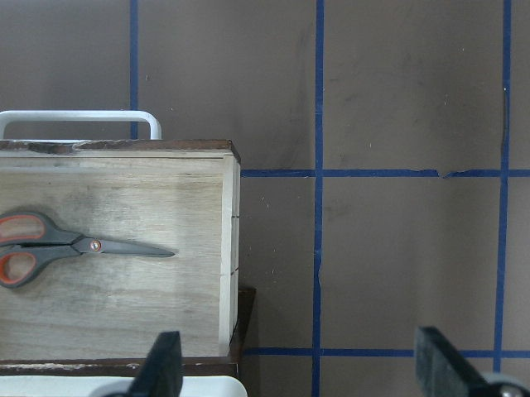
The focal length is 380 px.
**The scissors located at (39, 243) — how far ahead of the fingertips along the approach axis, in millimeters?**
230mm

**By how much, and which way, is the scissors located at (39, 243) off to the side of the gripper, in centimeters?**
left: 24.7cm

